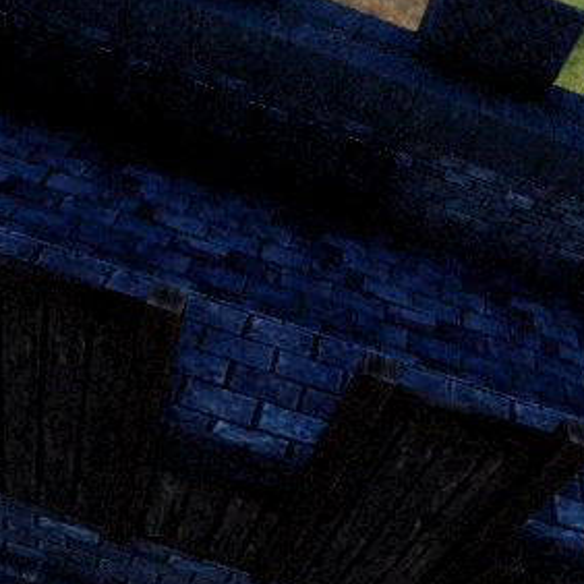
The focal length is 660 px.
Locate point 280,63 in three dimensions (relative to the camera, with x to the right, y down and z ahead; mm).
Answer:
(-89, -2166, 6060)

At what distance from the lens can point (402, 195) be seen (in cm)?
681

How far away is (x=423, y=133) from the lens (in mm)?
6253

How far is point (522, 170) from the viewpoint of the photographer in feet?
20.7

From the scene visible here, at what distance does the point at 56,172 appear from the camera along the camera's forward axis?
644 centimetres

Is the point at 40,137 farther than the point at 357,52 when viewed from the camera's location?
Yes

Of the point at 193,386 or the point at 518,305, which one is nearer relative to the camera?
the point at 193,386

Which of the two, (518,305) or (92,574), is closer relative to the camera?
(92,574)

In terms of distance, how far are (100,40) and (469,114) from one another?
141 inches

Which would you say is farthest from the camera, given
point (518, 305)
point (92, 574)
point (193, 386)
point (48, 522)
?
point (518, 305)

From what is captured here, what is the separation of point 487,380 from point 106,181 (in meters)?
4.10

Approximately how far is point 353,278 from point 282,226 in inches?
35.9

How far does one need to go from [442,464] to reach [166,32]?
4738 millimetres

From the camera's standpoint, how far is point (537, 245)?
6.89 metres

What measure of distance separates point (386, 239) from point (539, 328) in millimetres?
1834

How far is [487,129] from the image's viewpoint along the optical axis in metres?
6.08

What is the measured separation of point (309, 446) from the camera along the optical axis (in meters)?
3.93

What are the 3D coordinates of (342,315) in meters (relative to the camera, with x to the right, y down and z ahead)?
(0.49, 0.19, 6.12)

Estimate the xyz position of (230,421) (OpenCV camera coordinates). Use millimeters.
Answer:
(-327, 714, 3908)

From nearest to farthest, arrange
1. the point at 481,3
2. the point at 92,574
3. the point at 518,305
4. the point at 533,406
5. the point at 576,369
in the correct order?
the point at 533,406, the point at 92,574, the point at 481,3, the point at 576,369, the point at 518,305

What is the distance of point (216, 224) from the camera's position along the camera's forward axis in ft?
21.4

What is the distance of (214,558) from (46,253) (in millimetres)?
2172

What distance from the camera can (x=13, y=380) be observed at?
3.41 metres
